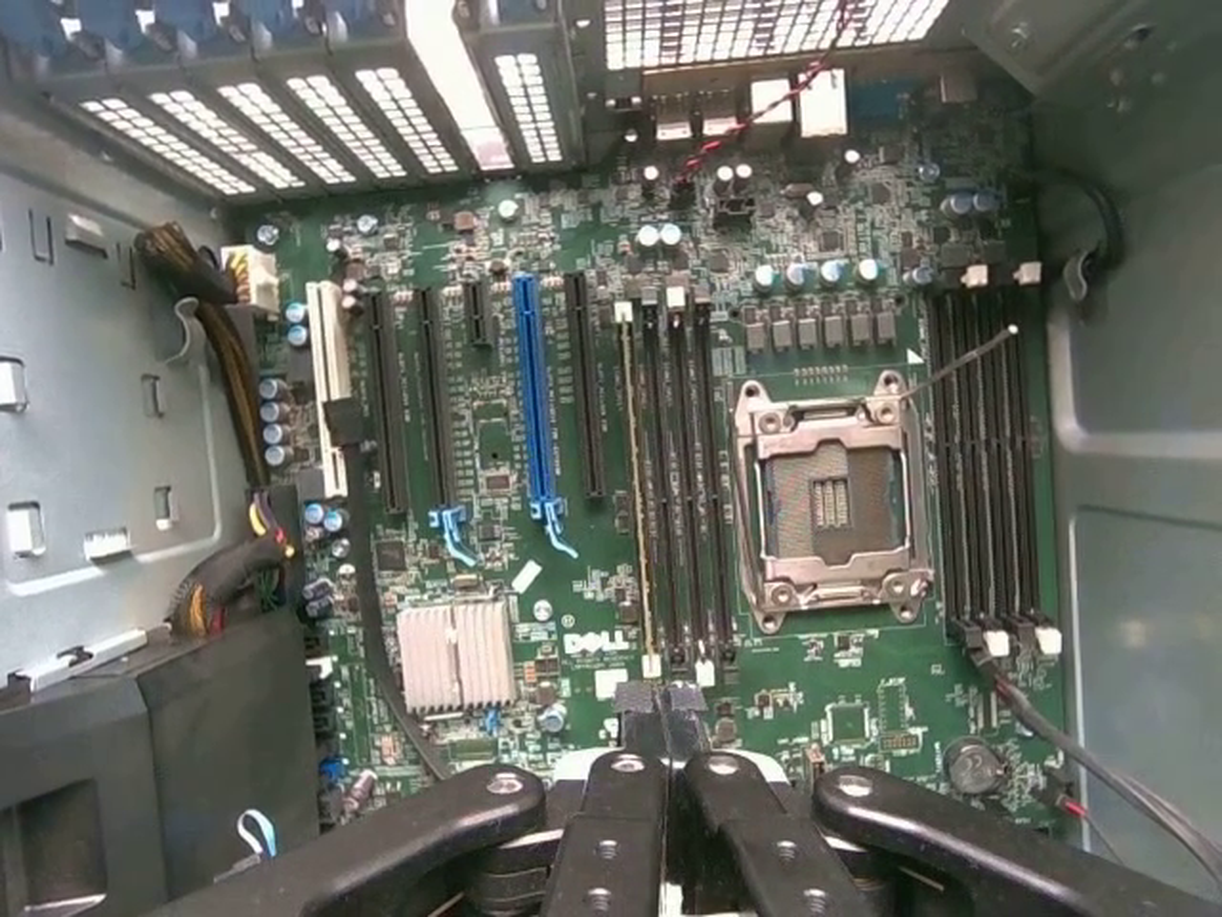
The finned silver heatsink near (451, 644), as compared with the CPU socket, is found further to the left in the image.
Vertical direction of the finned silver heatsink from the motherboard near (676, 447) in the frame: down
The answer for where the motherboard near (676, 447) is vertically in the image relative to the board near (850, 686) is up.
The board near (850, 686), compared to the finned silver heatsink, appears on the right side in the image.
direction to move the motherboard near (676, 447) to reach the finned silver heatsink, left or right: left
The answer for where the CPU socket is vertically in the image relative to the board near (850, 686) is up.
